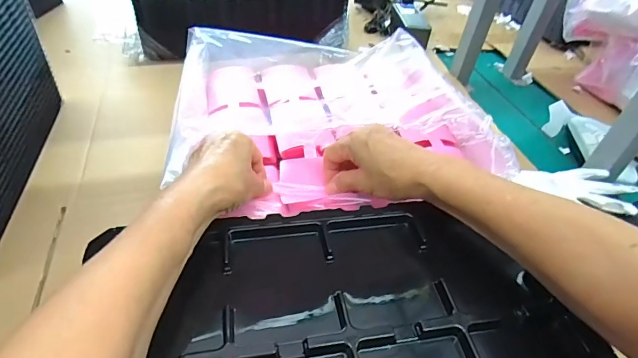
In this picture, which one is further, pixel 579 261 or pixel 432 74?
pixel 432 74

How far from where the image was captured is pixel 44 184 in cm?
46.5

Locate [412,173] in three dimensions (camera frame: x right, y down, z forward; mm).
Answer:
(80, -5, 343)

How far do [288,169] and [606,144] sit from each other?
0.39 m

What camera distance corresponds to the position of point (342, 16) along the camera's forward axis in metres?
0.74

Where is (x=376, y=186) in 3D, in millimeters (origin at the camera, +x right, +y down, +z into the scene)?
(54, 7, 374)

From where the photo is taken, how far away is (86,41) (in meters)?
0.74

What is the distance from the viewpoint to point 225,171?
323 mm

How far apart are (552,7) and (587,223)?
0.63m

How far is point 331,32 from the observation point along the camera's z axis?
0.74 metres

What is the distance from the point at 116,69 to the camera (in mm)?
683

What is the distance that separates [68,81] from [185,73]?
27.7 cm

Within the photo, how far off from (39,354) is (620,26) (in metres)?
0.85

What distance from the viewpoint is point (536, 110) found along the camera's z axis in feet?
2.36

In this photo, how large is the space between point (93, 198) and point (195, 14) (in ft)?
1.22

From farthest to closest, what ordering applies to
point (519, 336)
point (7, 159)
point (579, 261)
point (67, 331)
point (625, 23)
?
point (625, 23) > point (7, 159) > point (519, 336) > point (579, 261) > point (67, 331)

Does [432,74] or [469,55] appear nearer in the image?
[432,74]

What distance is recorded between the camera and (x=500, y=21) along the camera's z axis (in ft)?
3.39

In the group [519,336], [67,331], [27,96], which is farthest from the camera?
[27,96]

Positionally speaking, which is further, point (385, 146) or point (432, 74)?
point (432, 74)

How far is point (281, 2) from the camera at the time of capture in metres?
0.69

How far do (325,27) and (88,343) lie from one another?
0.67m

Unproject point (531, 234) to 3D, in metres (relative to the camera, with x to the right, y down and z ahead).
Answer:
(0.144, 0.038, 0.274)
